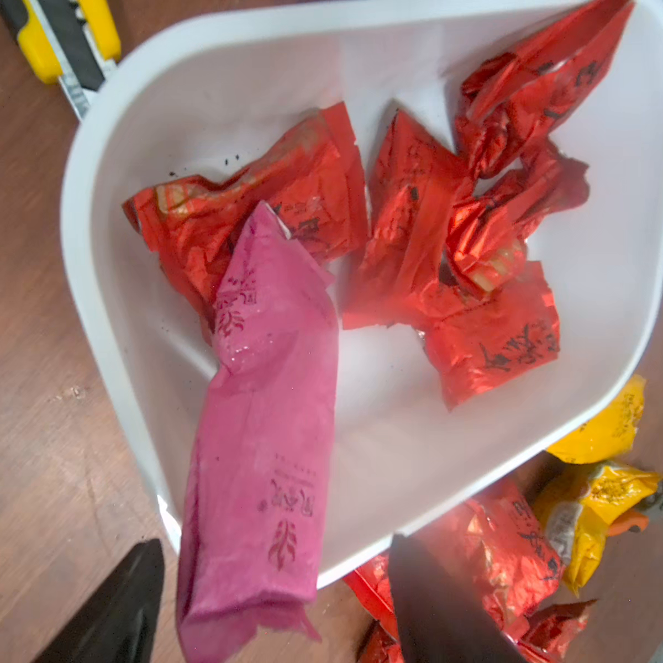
[request] Need to align with the white storage box at (x=289, y=56): what's my horizontal and vertical correction? I need it in centimetres.
[reply] 0.2 right; 10.6 up
[request] The pink tea bag at (x=256, y=503) - up or down from the gripper's centerline in the wrist image?
[reply] up
[request] How far does the pink tea bag at (x=256, y=503) sit to either side of the jaws? I need it in centimetres.
[reply] 0.6 left
[request] Estimate how much forward motion is left before the fingertips come level with the white storage box at (x=289, y=56). I need it in centimetres. Just the number.
[reply] 6.0
[request] Please report the distance between the lens and the pink tea bag at (x=256, y=503). I need it in centimetres. Just the number.
[reply] 9.0
